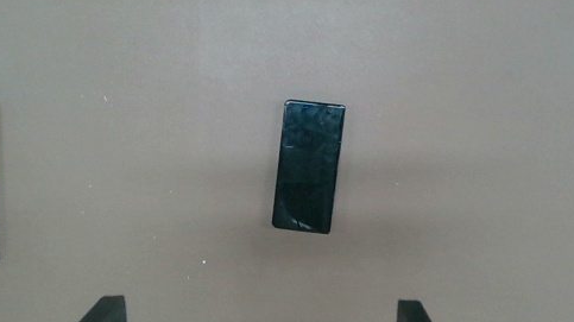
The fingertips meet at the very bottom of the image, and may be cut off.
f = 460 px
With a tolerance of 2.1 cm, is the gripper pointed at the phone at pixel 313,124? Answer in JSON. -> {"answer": false}
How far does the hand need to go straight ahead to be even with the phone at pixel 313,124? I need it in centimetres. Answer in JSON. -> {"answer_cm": 39.1}
